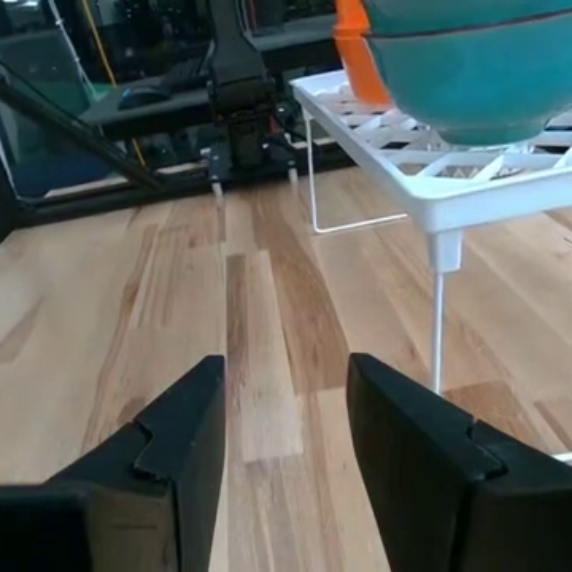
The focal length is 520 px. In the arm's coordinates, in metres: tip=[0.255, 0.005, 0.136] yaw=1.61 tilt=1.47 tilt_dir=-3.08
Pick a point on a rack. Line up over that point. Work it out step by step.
Rack: at (520, 151)
Where the gripper would land: below the picture
Error right in the picture ≈ 0.112 m
Error up in the picture ≈ 0.137 m
Picture right, in the arm's axes = (cos(yaw), sin(yaw)) = (cos(1.61), sin(1.61)) = (-0.039, 0.999)
Picture up, in the arm's axes = (-sin(yaw), cos(yaw)) = (-0.999, -0.039)
Move = error right × picture right + error up × picture up = 0.112 × (-0.039, 0.999) + 0.137 × (-0.999, -0.039) = (-0.141, 0.107) m
Goal = tip + move = (0.255, 0.005) + (-0.141, 0.107) = (0.114, 0.112) m
Length of the move = √((-0.141)² + 0.107²) = 0.177 m
Lined up to begin with (within 0.02 m)? 0.177 ≥ 0.02, so no
